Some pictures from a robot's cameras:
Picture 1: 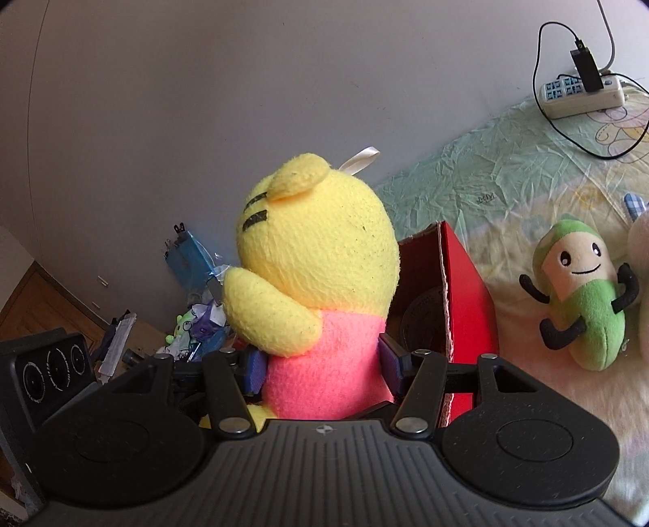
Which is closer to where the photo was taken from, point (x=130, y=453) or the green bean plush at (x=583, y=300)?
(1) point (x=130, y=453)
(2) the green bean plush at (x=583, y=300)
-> 1
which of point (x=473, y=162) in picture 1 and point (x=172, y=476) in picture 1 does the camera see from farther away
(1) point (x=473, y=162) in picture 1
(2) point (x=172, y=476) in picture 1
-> 1
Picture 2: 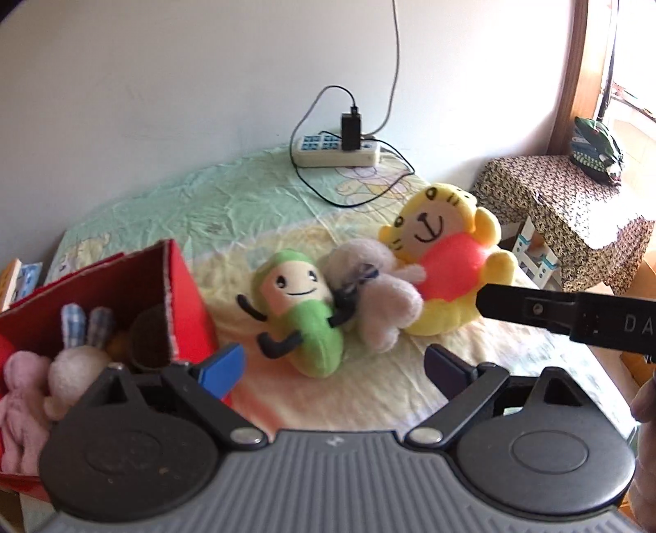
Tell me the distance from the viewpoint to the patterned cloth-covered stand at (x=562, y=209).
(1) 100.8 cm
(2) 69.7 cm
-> 2
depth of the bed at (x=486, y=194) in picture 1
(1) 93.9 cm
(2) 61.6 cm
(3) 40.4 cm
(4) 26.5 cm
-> 3
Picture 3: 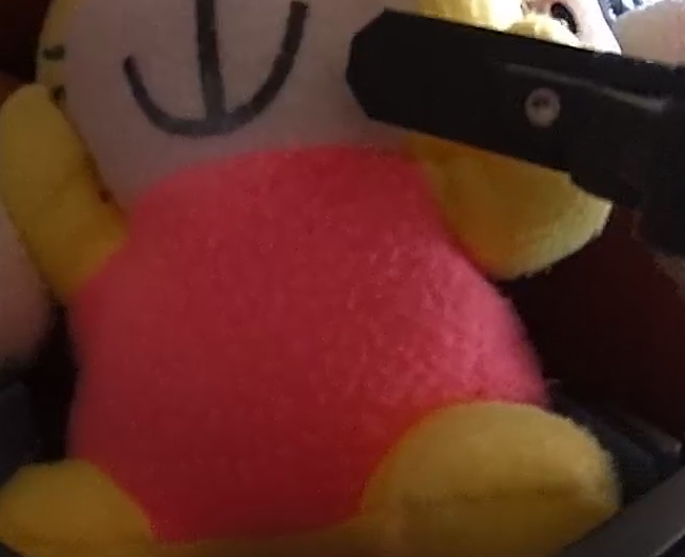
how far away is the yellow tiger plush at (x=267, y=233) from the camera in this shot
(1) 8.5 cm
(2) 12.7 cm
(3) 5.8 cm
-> 2
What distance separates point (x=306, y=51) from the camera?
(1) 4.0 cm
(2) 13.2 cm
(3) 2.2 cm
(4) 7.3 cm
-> 2
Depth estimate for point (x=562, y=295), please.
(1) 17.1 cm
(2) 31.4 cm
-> 1
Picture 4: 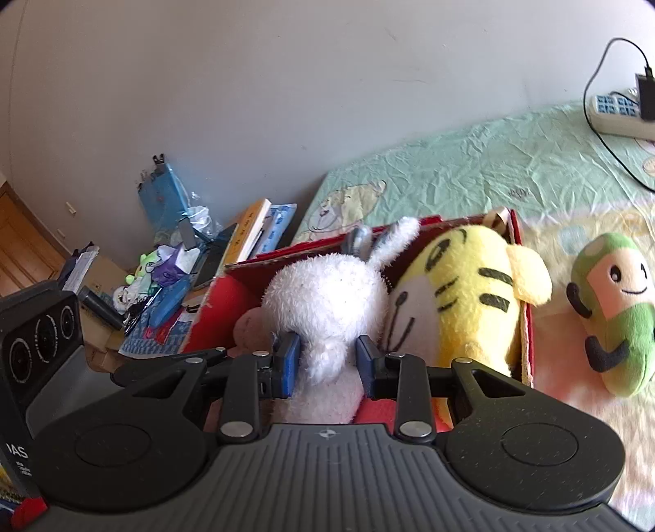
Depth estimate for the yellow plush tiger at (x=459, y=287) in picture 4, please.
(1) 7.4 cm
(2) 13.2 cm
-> 2
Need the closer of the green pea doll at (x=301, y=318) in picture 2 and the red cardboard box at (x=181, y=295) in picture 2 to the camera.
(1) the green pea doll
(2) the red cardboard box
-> 2
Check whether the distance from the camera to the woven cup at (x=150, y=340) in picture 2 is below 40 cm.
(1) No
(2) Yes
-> 2
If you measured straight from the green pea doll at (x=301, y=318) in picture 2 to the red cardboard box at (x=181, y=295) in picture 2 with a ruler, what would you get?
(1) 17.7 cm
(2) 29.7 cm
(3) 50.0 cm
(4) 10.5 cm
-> 4
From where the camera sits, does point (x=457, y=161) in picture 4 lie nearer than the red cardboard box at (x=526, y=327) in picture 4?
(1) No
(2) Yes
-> 1
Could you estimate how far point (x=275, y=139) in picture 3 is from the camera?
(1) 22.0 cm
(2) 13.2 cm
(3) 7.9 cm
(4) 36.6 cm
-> 2
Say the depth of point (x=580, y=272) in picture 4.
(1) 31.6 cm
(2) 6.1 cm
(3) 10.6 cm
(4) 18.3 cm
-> 4
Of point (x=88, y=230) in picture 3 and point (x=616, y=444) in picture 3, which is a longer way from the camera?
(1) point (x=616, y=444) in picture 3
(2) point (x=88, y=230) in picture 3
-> 2
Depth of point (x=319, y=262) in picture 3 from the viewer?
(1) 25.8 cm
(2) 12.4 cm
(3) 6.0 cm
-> 2
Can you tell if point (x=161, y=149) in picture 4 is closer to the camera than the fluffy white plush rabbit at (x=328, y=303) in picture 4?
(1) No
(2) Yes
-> 1
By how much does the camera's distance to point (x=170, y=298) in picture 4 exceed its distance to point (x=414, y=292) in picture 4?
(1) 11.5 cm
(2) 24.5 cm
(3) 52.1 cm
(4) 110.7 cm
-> 3
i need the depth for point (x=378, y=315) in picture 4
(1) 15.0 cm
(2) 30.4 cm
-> 1
